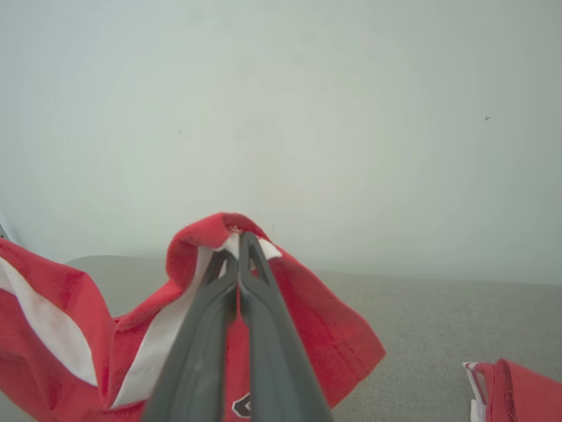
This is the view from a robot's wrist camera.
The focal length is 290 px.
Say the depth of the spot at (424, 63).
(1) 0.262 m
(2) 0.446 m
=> 2
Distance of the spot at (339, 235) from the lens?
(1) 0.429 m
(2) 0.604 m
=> 2
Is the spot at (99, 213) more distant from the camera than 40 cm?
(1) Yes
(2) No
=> 1
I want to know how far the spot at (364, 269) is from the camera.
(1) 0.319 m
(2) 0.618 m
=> 2
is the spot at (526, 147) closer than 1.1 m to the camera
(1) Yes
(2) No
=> 1
